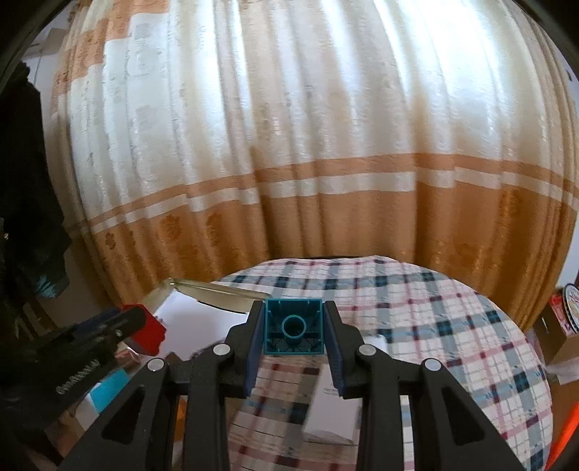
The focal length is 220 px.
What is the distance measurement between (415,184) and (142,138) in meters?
0.673

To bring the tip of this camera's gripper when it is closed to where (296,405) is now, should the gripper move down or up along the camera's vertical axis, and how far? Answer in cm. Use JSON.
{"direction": "down", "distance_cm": 11.9}

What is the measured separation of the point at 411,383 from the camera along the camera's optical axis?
63 millimetres

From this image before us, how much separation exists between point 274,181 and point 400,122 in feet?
0.892

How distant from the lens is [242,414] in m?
0.178

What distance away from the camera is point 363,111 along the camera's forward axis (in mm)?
330

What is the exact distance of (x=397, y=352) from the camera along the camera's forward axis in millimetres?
216

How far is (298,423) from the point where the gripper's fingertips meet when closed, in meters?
0.133

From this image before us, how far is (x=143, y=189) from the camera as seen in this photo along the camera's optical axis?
51.3 cm

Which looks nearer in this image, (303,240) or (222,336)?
(222,336)

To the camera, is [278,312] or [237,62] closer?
[278,312]

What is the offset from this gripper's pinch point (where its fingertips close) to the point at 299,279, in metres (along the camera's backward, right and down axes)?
(-0.247, 0.011, 0.014)

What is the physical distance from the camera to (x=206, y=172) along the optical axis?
0.484m

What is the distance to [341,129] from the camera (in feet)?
1.161

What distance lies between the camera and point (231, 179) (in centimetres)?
52.1

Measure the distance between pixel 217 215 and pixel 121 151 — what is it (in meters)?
0.422

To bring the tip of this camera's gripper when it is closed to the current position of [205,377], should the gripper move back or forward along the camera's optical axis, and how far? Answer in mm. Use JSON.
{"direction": "back", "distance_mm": 68}

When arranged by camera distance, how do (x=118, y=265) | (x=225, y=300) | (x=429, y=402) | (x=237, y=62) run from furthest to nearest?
(x=118, y=265) > (x=237, y=62) > (x=225, y=300) > (x=429, y=402)

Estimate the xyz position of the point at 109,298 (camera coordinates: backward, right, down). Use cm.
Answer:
(-90.8, -102.0, 27.0)

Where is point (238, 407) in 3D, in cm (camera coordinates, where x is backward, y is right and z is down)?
(-18.1, -5.5, 16.1)

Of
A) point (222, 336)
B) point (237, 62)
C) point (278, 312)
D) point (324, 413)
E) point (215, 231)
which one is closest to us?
point (278, 312)

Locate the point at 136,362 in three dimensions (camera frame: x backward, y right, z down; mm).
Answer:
(-204, -198, 143)

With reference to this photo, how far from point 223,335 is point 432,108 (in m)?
0.519

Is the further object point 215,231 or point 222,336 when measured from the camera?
point 215,231

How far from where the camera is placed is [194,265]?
664 millimetres

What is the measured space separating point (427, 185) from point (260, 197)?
0.357 meters

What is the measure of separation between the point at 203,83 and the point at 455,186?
1.951 feet
